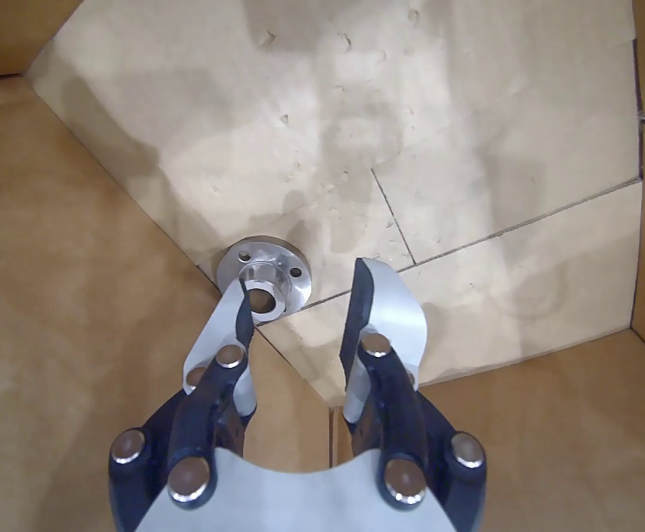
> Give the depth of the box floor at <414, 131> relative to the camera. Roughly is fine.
About 14 centimeters.
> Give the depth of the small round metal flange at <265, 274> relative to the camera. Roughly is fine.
About 17 centimeters.
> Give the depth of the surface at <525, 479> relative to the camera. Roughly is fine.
About 17 centimeters.
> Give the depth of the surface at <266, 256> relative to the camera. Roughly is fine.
About 17 centimeters.
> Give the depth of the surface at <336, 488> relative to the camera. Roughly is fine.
About 6 centimeters.
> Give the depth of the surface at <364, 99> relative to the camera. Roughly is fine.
About 13 centimeters.
